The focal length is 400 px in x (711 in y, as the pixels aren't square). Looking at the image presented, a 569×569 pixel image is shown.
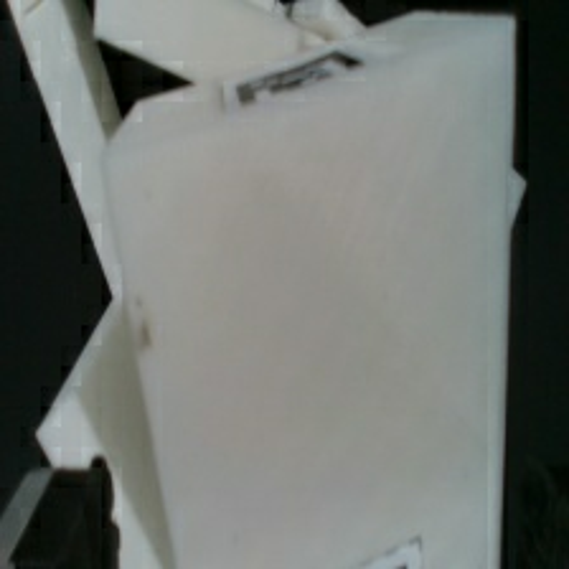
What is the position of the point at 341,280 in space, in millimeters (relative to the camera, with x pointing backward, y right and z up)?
(-63, 8, 0)

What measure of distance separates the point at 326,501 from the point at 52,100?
0.18 m

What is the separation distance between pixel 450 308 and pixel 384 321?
0.45 inches

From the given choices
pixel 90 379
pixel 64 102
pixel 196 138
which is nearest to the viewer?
pixel 196 138

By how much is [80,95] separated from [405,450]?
17.7 cm

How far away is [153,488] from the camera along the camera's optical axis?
0.12m

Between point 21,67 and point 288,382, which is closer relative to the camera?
point 288,382

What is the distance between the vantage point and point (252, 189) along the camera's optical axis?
58 mm

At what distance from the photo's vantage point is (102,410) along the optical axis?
113 millimetres

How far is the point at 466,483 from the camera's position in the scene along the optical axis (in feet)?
0.24

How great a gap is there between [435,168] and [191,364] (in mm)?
41

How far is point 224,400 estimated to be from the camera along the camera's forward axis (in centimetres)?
6.4

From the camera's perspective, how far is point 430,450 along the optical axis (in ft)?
0.23

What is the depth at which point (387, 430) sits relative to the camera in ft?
0.23

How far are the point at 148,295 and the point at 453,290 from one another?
4.8 cm

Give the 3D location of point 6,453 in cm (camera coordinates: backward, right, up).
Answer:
(-24.7, -17.4, -6.0)

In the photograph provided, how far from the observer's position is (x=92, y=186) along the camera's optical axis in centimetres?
19.6

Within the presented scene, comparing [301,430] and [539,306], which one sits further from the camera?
[539,306]

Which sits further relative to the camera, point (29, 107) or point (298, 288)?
point (29, 107)

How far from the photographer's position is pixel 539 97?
0.24m

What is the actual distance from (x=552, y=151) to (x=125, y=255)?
0.27 meters

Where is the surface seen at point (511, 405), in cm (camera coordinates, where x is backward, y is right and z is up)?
(-27.5, 15.2, -4.8)

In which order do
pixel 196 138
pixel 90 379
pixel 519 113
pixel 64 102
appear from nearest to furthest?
pixel 196 138
pixel 90 379
pixel 64 102
pixel 519 113
